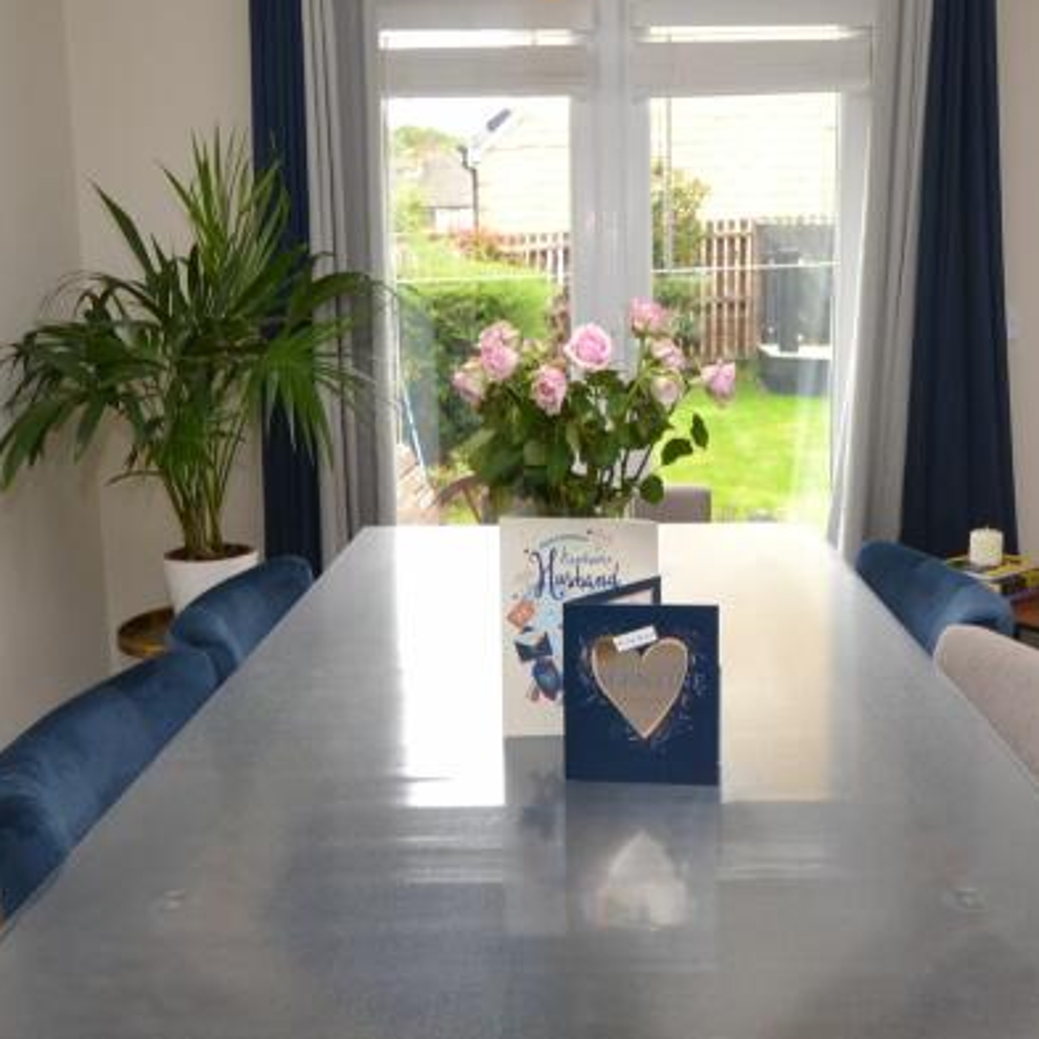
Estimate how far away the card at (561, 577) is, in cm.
132.4
